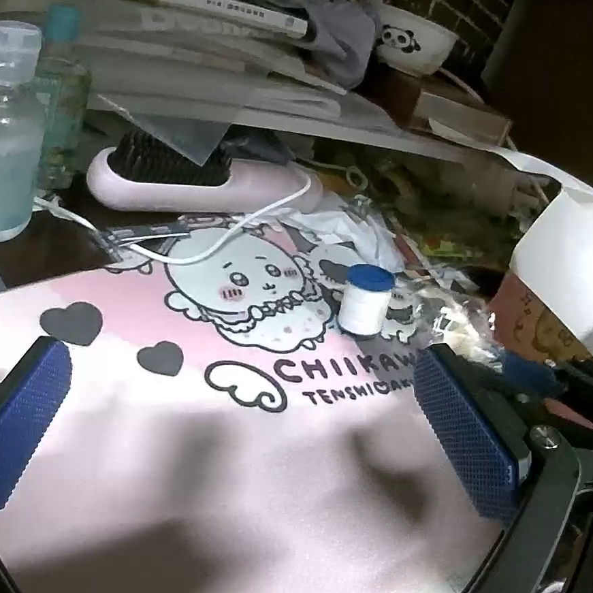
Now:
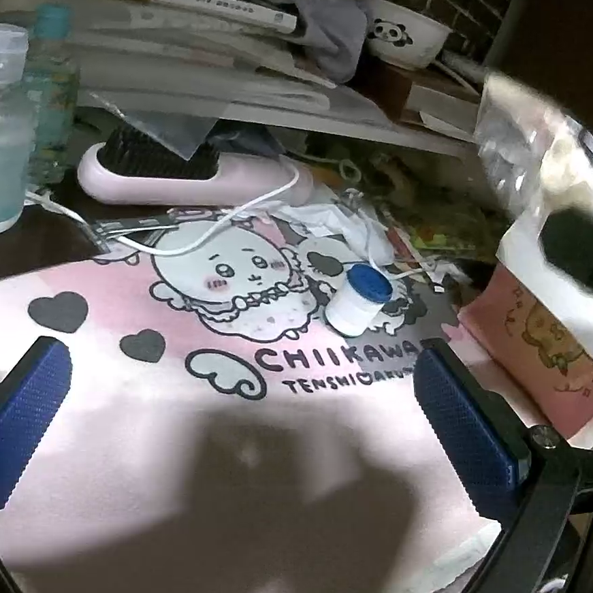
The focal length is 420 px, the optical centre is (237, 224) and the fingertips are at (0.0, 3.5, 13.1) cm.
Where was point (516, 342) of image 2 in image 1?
[525, 348]
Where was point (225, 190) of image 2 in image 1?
[236, 197]
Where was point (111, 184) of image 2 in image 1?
[122, 189]
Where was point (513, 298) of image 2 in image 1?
[521, 305]
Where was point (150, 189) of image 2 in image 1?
[160, 195]
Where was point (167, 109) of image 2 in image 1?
[176, 114]
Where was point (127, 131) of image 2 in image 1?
[138, 135]
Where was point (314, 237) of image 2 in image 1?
[324, 245]
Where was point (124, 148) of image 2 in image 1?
[135, 152]
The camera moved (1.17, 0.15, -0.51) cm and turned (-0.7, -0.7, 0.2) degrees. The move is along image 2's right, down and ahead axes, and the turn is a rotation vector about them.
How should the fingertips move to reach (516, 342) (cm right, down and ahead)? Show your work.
Same point in image 1: (525, 348)
Lens distortion: too large to triangulate
Depth: about 25.7 cm
Right of the camera: about 21.1 cm
Down from the camera: about 8.9 cm
From the fingertips = (right, down, depth) - fingertips = (21.1, 8.9, 25.7) - (0.0, 3.5, 13.1) = (21.1, 5.4, 12.6) cm
Between the fingers? no
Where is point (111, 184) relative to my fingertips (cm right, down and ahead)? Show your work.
Same point in image 1: (122, 189)
Lens distortion: too large to triangulate
Depth: about 24.9 cm
Right of the camera: about -7.7 cm
Down from the camera: about -2.5 cm
From the fingertips = (right, down, depth) - fingertips = (-7.7, -2.5, 24.9) - (0.0, 3.5, 13.1) = (-7.7, -6.0, 11.8) cm
Between the fingers? no
